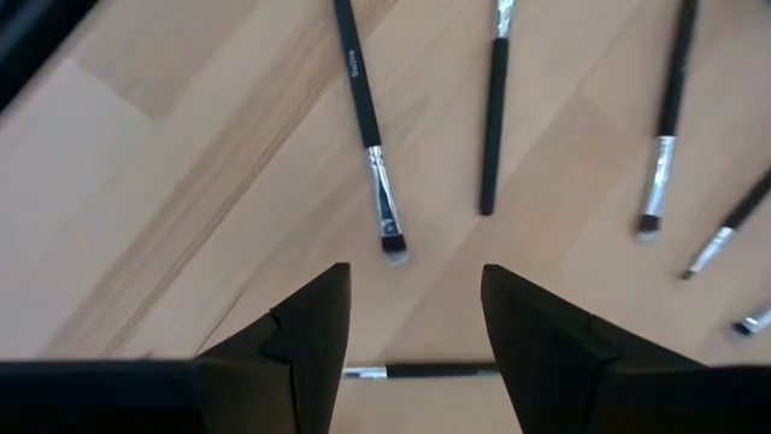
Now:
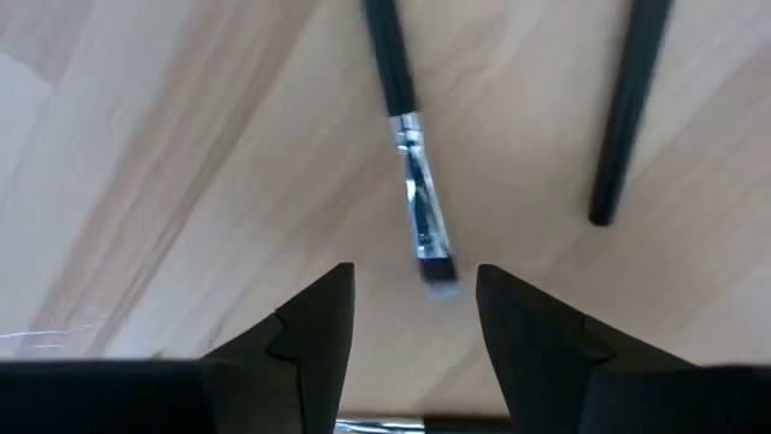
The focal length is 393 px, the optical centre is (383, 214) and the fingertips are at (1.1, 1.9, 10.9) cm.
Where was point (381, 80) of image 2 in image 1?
[360, 128]
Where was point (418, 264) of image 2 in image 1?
[380, 241]
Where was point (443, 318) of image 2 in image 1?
[398, 281]
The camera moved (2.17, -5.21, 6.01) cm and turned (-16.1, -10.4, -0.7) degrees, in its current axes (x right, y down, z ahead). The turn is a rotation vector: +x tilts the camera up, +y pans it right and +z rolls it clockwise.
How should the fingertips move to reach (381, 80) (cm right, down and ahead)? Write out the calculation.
Same point in image 1: (360, 128)
Lens distortion: small
Without the rotation = (360, 128) rotated by (16.1, 10.4, 0.7) degrees = (435, 0)
Parallax in y = 0 - 80 = -80 px
Pixels from centre = 0 - 214 = -214 px
Depth = (focal length * move down - pixels from centre * move ahead) / parallax = (393 * (-5.21) - (-214) * 6.01) / (-80) = (-2047.53 - (-1286.14)) / (-80) = -761.39 / (-80) = 9.5 cm
Right of the camera = (x - centre x) * depth / focal length = (381 - 383) * 9.5 / 393 = 0.0 cm
Down from the camera = (y - centre y) * depth / focal length = (80 - 214) * 9.5 / 393 = -3.2 cm
From the fingertips = (right, down, depth) - fingertips = (0.0, -3.2, 9.5) - (1.1, 1.9, 10.9) = (-1.1, -5.1, -1.4) cm
If I closed now, would that point be between the fingertips? no
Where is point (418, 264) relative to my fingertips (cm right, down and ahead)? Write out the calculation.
Same point in image 1: (380, 241)
Lens distortion: small
Without the rotation = (380, 241) rotated by (16.1, 10.4, 0.7) degrees = (454, 129)
Parallax in y = 129 - 264 = -135 px
Pixels from centre = 129 - 214 = -85 px
Depth = (focal length * move down - pixels from centre * move ahead) / parallax = (393 * (-5.21) - (-85) * 6.01) / (-135) = (-2047.53 - (-510.85)) / (-135) = -1536.68 / (-135) = 11.4 cm
Right of the camera = (x - centre x) * depth / focal length = (418 - 383) * 11.4 / 393 = 1.0 cm
Down from the camera = (y - centre y) * depth / focal length = (264 - 214) * 11.4 / 393 = 1.5 cm
From the fingertips = (right, down, depth) - fingertips = (1.0, 1.5, 11.4) - (1.1, 1.9, 10.9) = (-0.1, -0.4, 0.5) cm
If I closed now, would that point be between the fingertips? maybe
